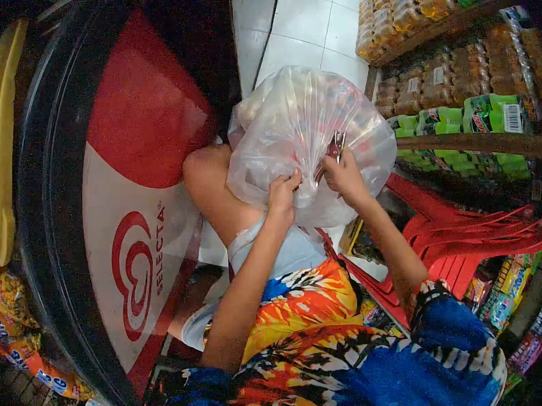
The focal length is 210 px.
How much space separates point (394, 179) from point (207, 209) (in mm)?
790

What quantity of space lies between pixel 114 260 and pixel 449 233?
819 millimetres

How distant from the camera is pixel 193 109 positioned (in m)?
0.444

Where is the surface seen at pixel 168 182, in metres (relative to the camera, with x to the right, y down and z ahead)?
(-0.238, -0.049, 0.440)

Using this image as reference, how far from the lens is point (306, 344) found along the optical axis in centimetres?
20.1

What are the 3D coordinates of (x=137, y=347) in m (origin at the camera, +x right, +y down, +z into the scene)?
(-0.239, 0.258, 0.246)

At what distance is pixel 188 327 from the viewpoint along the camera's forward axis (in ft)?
1.503

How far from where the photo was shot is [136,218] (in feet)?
0.823

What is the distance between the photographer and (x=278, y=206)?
0.355 m

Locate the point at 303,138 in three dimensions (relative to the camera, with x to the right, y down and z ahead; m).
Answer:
(0.067, -0.133, 0.410)

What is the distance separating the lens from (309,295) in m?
0.331

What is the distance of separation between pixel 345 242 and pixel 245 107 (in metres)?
0.768

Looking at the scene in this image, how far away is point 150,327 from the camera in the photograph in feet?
1.065

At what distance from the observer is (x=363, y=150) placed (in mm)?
418

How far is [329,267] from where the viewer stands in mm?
381
